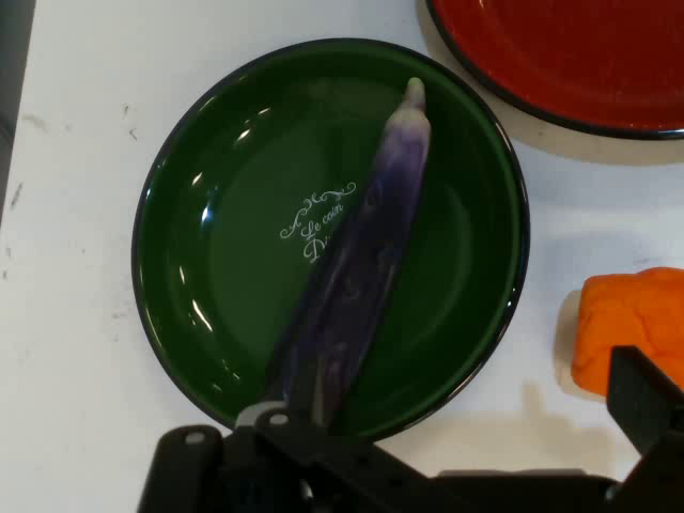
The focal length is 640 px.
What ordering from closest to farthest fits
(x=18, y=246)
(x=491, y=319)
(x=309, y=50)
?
(x=491, y=319), (x=309, y=50), (x=18, y=246)

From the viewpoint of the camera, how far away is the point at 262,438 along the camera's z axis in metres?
0.12

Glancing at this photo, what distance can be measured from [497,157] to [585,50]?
3.17 inches

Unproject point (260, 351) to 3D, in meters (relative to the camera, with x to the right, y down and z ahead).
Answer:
(-0.048, 0.055, 0.374)

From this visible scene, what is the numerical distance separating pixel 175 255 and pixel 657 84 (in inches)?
11.09

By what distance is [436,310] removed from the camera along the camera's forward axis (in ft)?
1.14

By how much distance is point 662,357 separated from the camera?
26.6 cm

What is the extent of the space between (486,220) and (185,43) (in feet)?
0.79

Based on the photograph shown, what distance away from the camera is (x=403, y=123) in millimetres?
342

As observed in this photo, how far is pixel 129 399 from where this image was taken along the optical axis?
39.9 centimetres

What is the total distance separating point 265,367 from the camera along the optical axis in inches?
14.49

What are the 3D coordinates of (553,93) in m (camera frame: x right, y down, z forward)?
(0.109, -0.084, 0.337)

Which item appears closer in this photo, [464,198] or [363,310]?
[363,310]

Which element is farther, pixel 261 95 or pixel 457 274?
pixel 261 95

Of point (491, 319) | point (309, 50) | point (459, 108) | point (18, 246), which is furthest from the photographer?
point (18, 246)

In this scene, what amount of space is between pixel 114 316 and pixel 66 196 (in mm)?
95

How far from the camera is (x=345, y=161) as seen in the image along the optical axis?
381 millimetres

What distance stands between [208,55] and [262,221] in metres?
0.12

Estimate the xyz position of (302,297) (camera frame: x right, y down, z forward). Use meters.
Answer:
(-0.021, 0.022, 0.341)

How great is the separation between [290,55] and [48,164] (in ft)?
0.65

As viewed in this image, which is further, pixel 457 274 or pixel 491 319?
pixel 457 274

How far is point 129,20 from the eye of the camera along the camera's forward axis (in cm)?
45.4

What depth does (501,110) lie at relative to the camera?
0.36m
